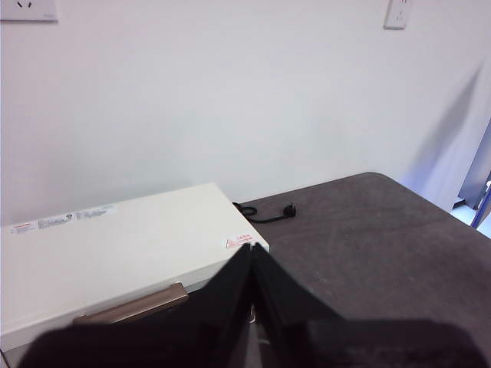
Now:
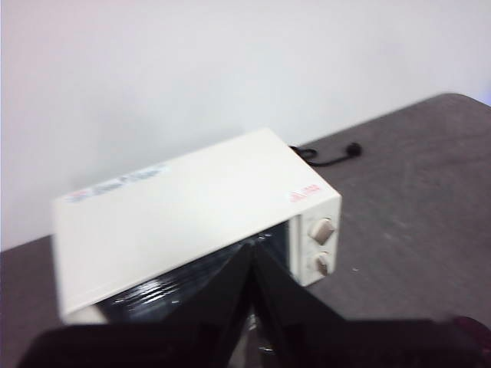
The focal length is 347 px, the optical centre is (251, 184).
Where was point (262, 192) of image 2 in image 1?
[201, 238]
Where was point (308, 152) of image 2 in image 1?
[248, 210]
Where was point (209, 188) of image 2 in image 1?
[152, 230]
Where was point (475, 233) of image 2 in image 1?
[384, 292]
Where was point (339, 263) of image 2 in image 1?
hidden
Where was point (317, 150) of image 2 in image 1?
[257, 208]
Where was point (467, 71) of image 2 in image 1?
[387, 155]
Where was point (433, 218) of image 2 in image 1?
[351, 276]
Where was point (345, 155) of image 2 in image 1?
[281, 215]
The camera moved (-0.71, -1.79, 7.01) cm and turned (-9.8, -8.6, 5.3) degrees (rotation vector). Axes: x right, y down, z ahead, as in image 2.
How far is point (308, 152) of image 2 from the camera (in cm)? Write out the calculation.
In image 1: (248, 210)
Lens distortion: small
With the camera's turn undone = (248, 210) rotated by (9.8, 8.6, -5.3) degrees = (300, 148)
Disparity in x = 300 − 308 = -8 px, too small to triangulate
Depth by eye ≈ 89.0 cm
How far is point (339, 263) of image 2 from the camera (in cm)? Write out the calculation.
In image 1: hidden, so can't triangulate
Depth by eye ≈ 62.9 cm
